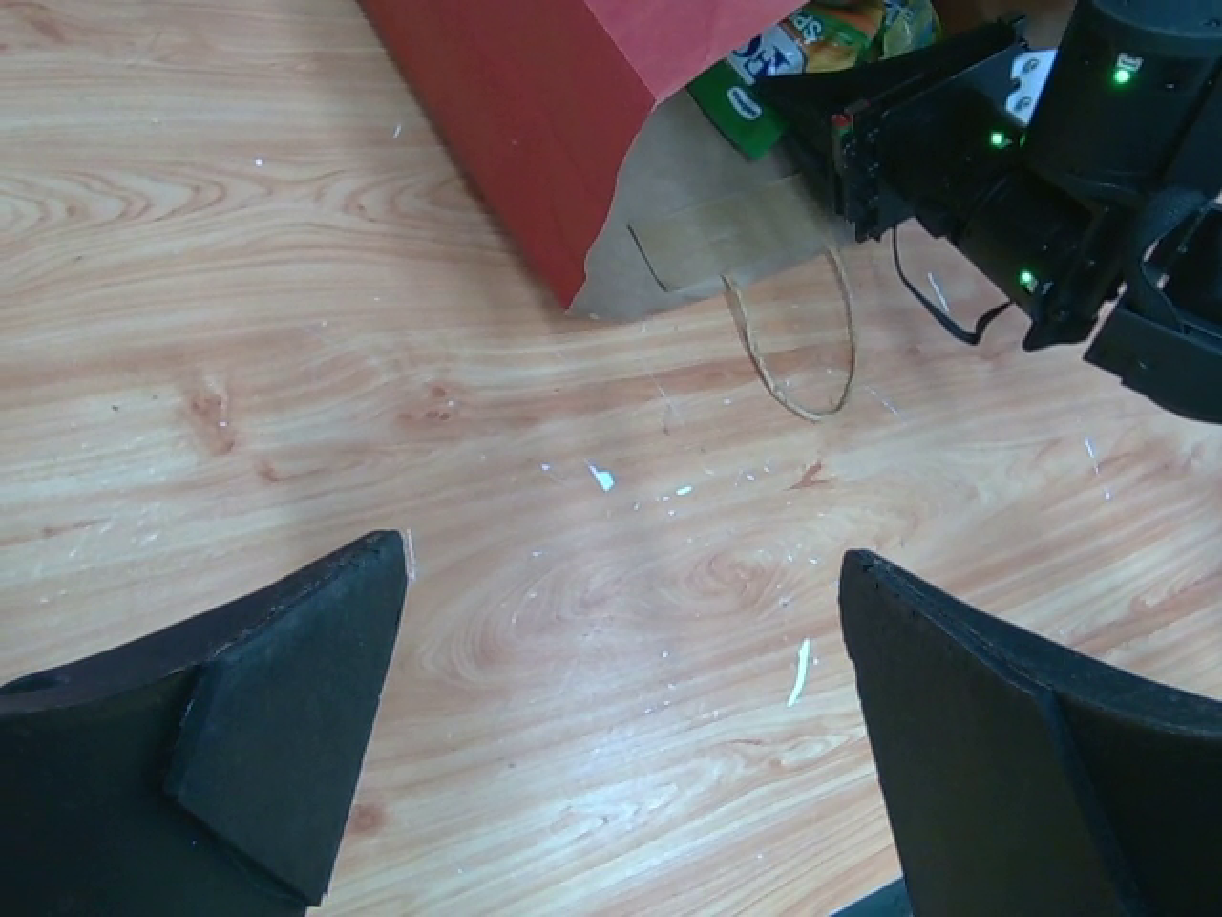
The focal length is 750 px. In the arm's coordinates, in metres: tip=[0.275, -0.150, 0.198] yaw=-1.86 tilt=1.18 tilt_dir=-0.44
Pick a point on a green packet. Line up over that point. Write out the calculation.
Green packet: at (825, 37)
Going straight down, the gripper lands at: (472, 618)
Error right in the picture: about 0.158 m
Error up in the picture: about 0.315 m
Picture right, in the arm's axes = (cos(yaw), sin(yaw)) = (cos(-1.86), sin(-1.86)) = (-0.285, -0.958)
Picture up, in the arm's axes = (-sin(yaw), cos(yaw)) = (0.958, -0.285)
Move = error right * picture right + error up * picture up = 0.158 * (-0.285, -0.958) + 0.315 * (0.958, -0.285) = (0.257, -0.241) m
Goal = tip + move = (0.275, -0.150) + (0.257, -0.241) = (0.532, -0.391) m
Distance to move = sqrt(0.257^2 + (-0.241)^2) = 0.352 m
Lined up already (within 0.02 m)? 0.352 >= 0.02, so no
